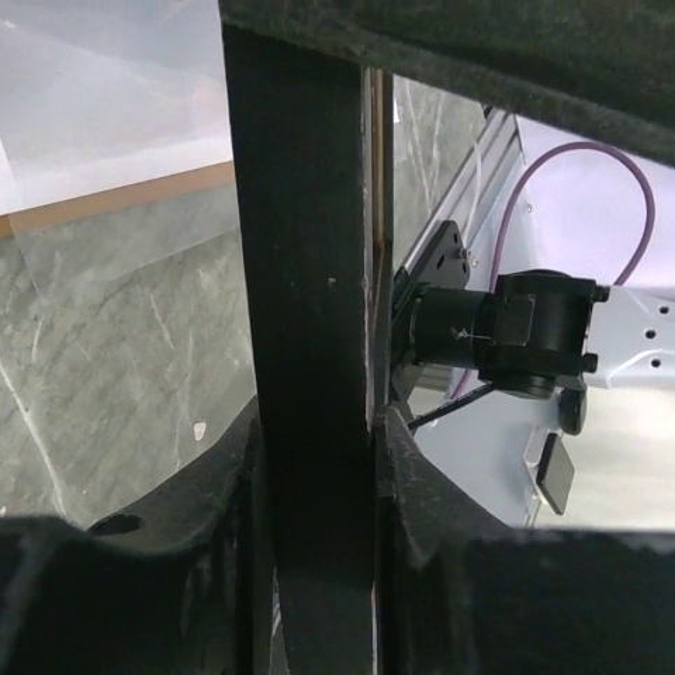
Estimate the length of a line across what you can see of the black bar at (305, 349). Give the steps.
Physical size ≈ 1.9 cm
Endpoints: (254, 354), (371, 343)
Size in pixels = sqrt((371 - 254)^2 + (354 - 343)^2) = 118 px
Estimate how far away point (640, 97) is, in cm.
6.7
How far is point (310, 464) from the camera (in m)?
0.10
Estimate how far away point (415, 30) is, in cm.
7.1
